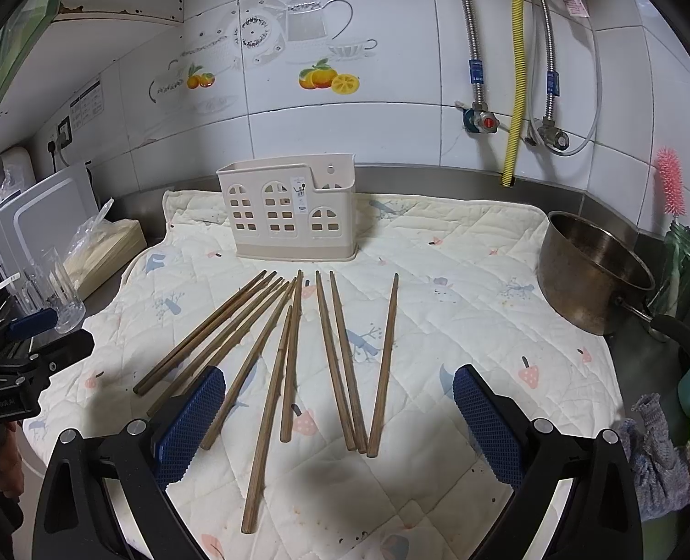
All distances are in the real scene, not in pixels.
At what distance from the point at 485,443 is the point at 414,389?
15.7cm

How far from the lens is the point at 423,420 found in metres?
0.20

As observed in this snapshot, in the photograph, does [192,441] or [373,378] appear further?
[373,378]

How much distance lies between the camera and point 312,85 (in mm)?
387

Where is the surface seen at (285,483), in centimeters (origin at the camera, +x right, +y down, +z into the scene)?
(-4.1, 14.5, 15.9)

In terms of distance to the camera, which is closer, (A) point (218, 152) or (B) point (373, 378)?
(B) point (373, 378)

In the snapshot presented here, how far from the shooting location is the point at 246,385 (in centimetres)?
23.3

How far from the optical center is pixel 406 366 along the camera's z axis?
247mm

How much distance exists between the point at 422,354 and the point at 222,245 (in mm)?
383

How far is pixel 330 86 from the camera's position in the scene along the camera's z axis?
38.6 centimetres

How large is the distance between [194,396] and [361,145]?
45.6 centimetres

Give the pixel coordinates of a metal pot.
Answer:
(594,270)

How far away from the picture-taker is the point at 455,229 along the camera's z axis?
0.45 m

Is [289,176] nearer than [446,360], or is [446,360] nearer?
[446,360]

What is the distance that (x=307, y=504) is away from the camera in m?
0.15

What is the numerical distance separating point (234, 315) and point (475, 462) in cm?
29.5

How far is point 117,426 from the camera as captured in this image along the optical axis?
0.590ft

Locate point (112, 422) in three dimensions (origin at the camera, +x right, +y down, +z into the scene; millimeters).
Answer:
(-231, 140, 182)
